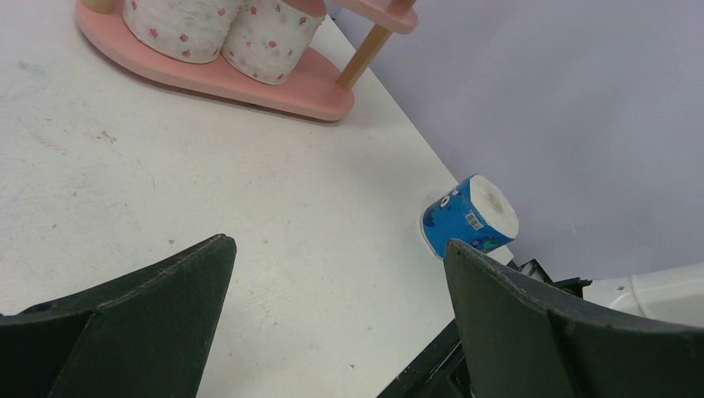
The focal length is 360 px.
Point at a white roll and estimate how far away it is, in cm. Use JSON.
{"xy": [182, 26], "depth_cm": 39.5}
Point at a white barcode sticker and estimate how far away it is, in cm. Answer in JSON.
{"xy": [472, 220], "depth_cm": 49.5}
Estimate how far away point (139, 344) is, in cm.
8.4
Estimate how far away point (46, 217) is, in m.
0.28
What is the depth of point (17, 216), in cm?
27.0
